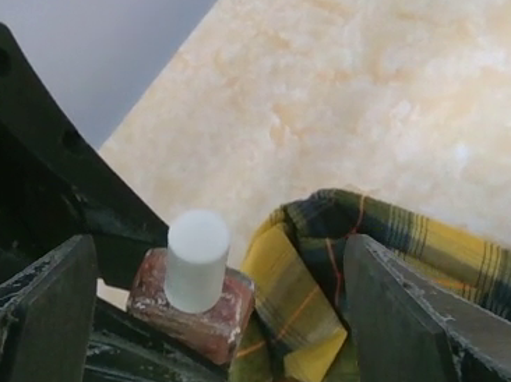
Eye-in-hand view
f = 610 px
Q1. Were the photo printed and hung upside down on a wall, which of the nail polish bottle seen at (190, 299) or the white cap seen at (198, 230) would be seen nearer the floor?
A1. the white cap

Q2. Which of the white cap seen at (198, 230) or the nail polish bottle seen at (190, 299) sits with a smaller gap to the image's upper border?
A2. the white cap

